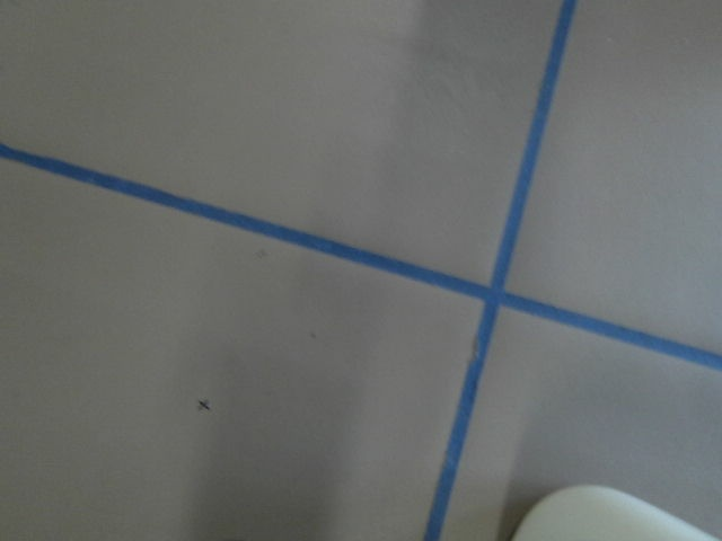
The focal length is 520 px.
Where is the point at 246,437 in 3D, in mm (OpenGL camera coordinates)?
(-76, -111, -343)

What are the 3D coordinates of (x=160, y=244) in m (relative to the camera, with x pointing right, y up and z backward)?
(-0.138, 0.017, -0.358)

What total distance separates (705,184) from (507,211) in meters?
0.141

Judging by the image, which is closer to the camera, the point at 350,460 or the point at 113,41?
the point at 350,460

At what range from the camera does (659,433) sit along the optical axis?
13.53 inches

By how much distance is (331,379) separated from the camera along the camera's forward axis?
34.7 cm

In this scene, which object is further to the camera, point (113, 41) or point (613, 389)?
point (113, 41)

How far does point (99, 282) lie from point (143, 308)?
36 millimetres

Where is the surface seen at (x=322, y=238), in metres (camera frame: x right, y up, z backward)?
(-0.028, 0.021, -0.358)

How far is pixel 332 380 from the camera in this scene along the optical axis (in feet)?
1.139

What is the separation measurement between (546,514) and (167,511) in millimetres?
237

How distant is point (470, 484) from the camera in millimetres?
339

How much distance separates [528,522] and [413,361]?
0.390 ft

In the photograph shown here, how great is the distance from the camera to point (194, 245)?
0.358m

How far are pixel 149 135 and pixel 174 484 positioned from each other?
23.7 centimetres

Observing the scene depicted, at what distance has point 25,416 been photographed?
1.129 feet

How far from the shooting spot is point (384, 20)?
1.242ft

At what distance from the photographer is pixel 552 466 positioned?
341 millimetres

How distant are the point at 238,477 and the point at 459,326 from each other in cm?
17.6

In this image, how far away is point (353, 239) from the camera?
0.358 meters

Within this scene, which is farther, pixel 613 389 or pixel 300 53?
pixel 300 53
